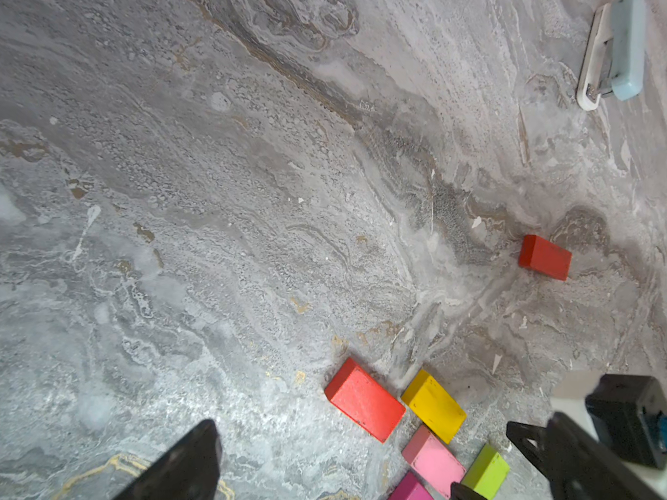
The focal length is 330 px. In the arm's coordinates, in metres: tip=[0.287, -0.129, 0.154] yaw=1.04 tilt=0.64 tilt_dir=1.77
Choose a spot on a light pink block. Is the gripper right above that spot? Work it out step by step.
Light pink block: pixel (425, 452)
Where the gripper would land: (279, 312)
Offset right in the image ≈ 0.111 m
Offset up in the image ≈ -0.120 m
Image right, in the arm's axes = (cos(yaw), sin(yaw)) = (cos(1.04), sin(1.04)) = (0.506, 0.862)
Image up, in the arm's axes = (-sin(yaw), cos(yaw)) = (-0.862, 0.506)
Move = offset right · image right + offset up · image up = 0.111 · (0.506, 0.862) + (-0.120) · (-0.862, 0.506) = (0.160, 0.035) m
New position = tip + move = (0.287, -0.129) + (0.160, 0.035) = (0.447, -0.094) m
Distance to move = √(0.160² + 0.035²) = 0.164 m
Lined up (within 0.02 m)? 0.164 ≥ 0.02, so no
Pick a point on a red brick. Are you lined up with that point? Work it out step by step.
Red brick: pixel (357, 393)
Where the gripper would land: (279, 312)
Offset right in the image ≈ 0.051 m
Offset up in the image ≈ -0.058 m
Image right, in the arm's axes = (cos(yaw), sin(yaw)) = (cos(1.04), sin(1.04)) = (0.506, 0.862)
Image up, in the arm's axes = (-sin(yaw), cos(yaw)) = (-0.862, 0.506)
Move = offset right · image right + offset up · image up = 0.051 · (0.506, 0.862) + (-0.058) · (-0.862, 0.506) = (0.076, 0.015) m
New position = tip + move = (0.287, -0.129) + (0.076, 0.015) = (0.363, -0.114) m
Distance to move = √(0.076² + 0.015²) = 0.077 m
Lined up (within 0.02 m)? 0.077 ≥ 0.02, so no
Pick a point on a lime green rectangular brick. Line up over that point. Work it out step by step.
Lime green rectangular brick: pixel (487, 473)
Where the gripper would land: (279, 312)
Offset right in the image ≈ 0.180 m
Offset up in the image ≈ -0.160 m
Image right, in the arm's axes = (cos(yaw), sin(yaw)) = (cos(1.04), sin(1.04)) = (0.506, 0.862)
Image up, in the arm's axes = (-sin(yaw), cos(yaw)) = (-0.862, 0.506)
Move = offset right · image right + offset up · image up = 0.180 · (0.506, 0.862) + (-0.160) · (-0.862, 0.506) = (0.229, 0.074) m
New position = tip + move = (0.287, -0.129) + (0.229, 0.074) = (0.516, -0.055) m
Distance to move = √(0.229² + 0.074²) = 0.241 m
Lined up already (within 0.02 m)? 0.241 ≥ 0.02, so no
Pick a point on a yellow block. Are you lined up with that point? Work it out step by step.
Yellow block: pixel (425, 396)
Where the gripper would land: (279, 312)
Offset right in the image ≈ 0.110 m
Offset up in the image ≈ -0.075 m
Image right, in the arm's axes = (cos(yaw), sin(yaw)) = (cos(1.04), sin(1.04)) = (0.506, 0.862)
Image up, in the arm's axes = (-sin(yaw), cos(yaw)) = (-0.862, 0.506)
Move = offset right · image right + offset up · image up = 0.110 · (0.506, 0.862) + (-0.075) · (-0.862, 0.506) = (0.120, 0.057) m
New position = tip + move = (0.287, -0.129) + (0.120, 0.057) = (0.407, -0.072) m
Distance to move = √(0.120² + 0.057²) = 0.133 m
Lined up (within 0.02 m)? 0.133 ≥ 0.02, so no
